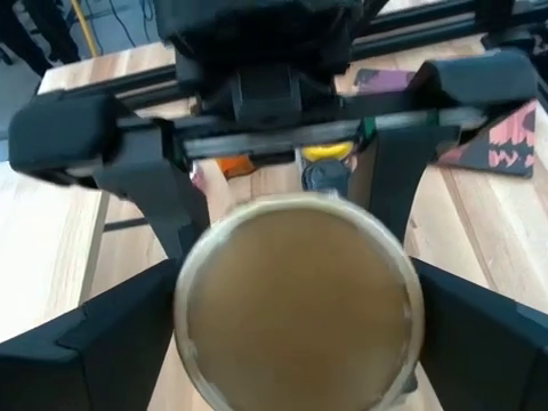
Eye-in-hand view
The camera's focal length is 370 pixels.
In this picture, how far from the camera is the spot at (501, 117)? 5.5 inches
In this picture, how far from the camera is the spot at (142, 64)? 26.2 inches
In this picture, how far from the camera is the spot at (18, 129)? 4.9 inches
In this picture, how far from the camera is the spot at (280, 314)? 3.4 inches
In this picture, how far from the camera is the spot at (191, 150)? 5.6 inches
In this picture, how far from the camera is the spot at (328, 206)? 3.3 inches
